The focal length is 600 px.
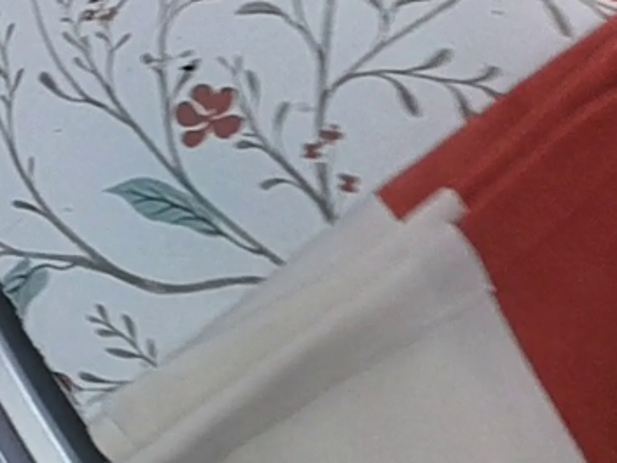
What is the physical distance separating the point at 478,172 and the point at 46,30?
0.12m

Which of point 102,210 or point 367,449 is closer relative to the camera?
point 367,449

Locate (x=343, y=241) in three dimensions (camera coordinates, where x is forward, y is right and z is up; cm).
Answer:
(10.7, 0.6, -0.2)

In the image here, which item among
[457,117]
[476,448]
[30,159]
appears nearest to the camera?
[476,448]

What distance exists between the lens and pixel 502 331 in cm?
9.6

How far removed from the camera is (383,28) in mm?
124

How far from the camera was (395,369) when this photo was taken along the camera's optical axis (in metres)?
0.10

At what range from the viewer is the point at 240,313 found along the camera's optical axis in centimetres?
10.9

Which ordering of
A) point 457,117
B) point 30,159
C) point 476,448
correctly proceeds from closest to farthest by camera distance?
point 476,448 < point 457,117 < point 30,159

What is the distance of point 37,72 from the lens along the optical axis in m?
0.14

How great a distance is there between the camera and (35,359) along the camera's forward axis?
12.7 centimetres

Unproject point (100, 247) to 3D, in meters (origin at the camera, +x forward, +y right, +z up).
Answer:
(0.128, -0.047, -0.003)

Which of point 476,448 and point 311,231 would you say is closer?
point 476,448

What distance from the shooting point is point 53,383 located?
4.91 inches

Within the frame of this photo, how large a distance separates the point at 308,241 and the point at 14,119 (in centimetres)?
8.9

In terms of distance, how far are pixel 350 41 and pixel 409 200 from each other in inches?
1.63

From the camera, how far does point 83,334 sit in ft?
0.41

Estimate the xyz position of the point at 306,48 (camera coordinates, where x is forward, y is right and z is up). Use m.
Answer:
(0.127, 0.000, 0.040)

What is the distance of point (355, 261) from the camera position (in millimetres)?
101

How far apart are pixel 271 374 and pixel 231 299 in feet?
0.08

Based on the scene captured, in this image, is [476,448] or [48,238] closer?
[476,448]

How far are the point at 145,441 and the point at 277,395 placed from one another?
0.03 metres
